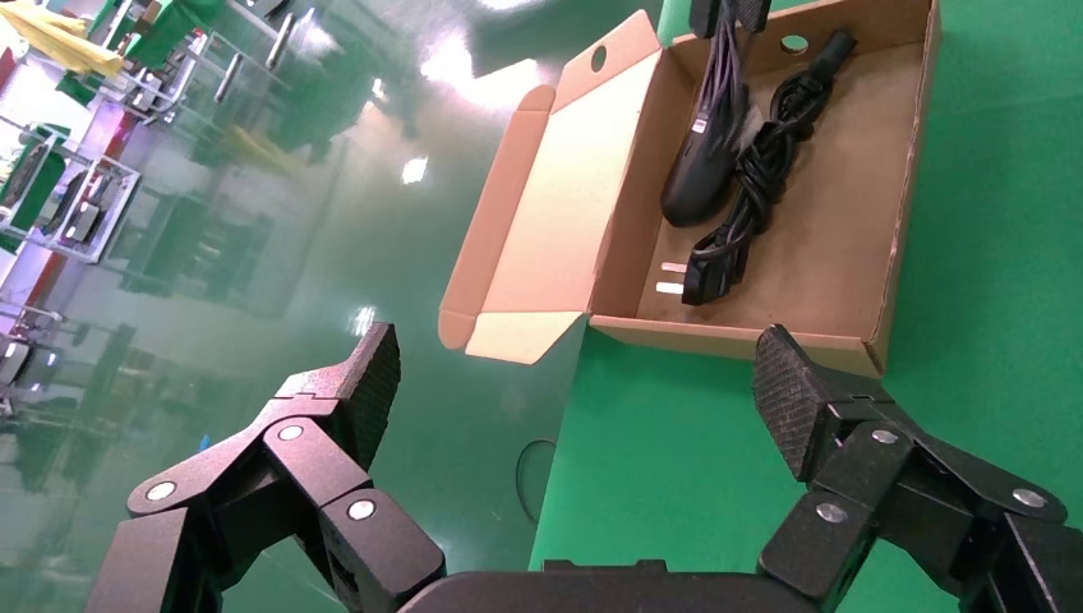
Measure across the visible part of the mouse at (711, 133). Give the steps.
Physical size ≈ 12.2 cm
Endpoints: (687, 225), (736, 41)
Apparent size = √((736 - 687)² + (225 - 41)²) = 190 px
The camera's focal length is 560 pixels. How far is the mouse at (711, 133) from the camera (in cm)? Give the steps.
Depth = focal length · physical size / apparent size = 560 · 12.2 / 190 = 36.0 cm
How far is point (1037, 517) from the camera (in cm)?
8.8
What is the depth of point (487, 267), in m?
0.552
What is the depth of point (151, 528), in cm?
8.4
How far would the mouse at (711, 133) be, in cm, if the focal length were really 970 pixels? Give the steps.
Depth = focal length · physical size / apparent size = 970 · 12.2 / 190 = 62.3 cm
